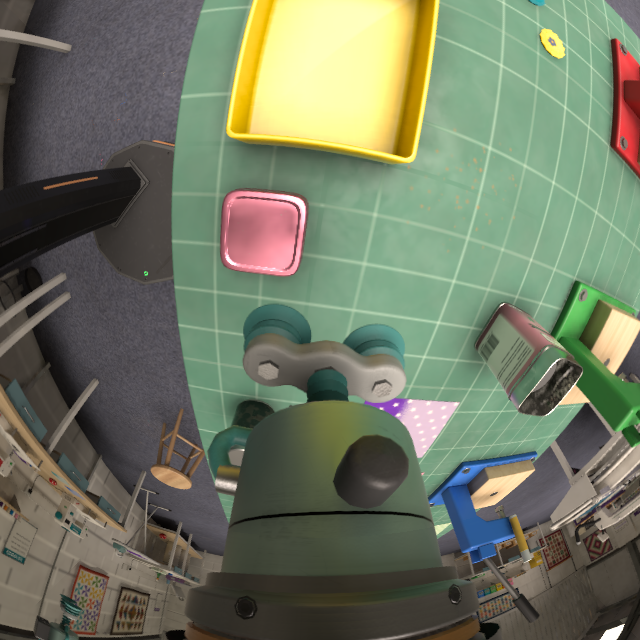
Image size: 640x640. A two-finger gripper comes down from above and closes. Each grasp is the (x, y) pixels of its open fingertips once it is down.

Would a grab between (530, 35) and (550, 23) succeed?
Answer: No

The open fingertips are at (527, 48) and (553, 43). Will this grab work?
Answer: No

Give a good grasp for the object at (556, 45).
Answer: [[536, 48], [563, 39]]

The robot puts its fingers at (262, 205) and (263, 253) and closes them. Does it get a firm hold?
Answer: No

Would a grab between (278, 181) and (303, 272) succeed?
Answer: Yes

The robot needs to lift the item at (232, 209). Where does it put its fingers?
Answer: [[218, 225], [312, 237]]

